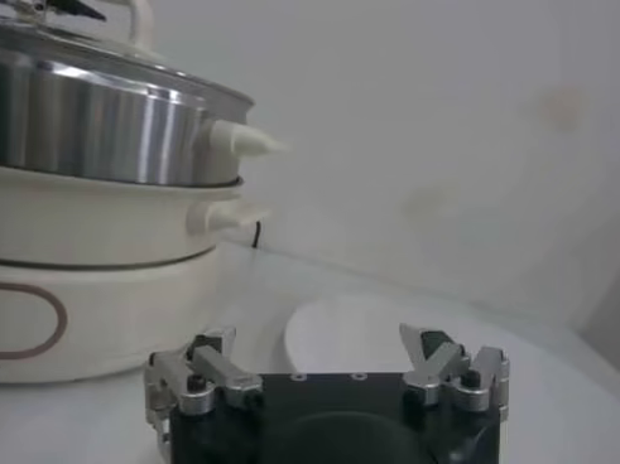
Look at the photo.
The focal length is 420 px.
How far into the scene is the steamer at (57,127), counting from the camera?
Close to 23.3 centimeters.
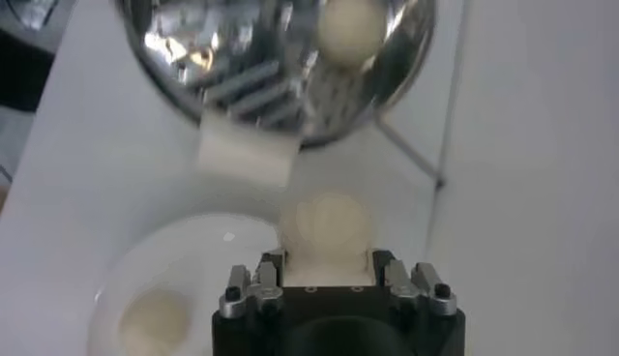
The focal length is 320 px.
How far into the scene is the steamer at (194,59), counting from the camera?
Close to 31.1 centimeters.
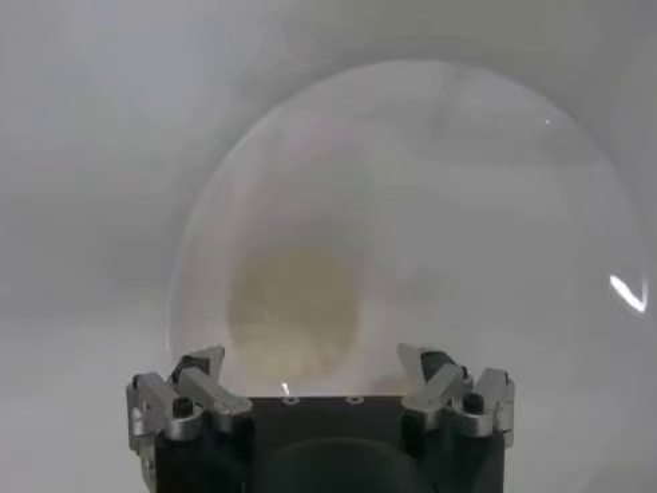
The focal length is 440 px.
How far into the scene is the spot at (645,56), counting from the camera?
Close to 32.7 centimeters.
